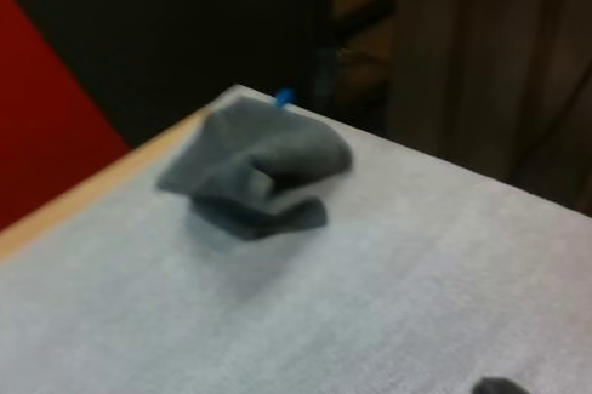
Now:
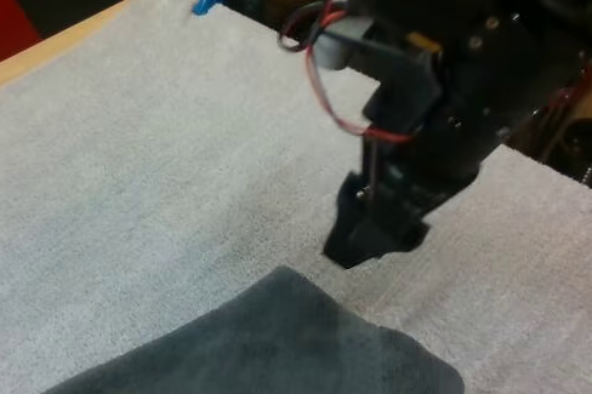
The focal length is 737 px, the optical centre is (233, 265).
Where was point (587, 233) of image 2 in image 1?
out of view
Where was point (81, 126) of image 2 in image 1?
[168, 231]
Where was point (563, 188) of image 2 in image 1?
out of view
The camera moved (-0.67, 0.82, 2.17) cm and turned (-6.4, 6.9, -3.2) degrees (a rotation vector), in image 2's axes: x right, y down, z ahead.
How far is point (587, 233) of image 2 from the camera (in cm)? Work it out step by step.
Same point in image 1: out of view, so can't triangulate
Depth ≈ 58.9 cm
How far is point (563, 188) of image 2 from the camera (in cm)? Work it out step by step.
Same point in image 1: out of view, so can't triangulate
Depth ≈ 61.8 cm
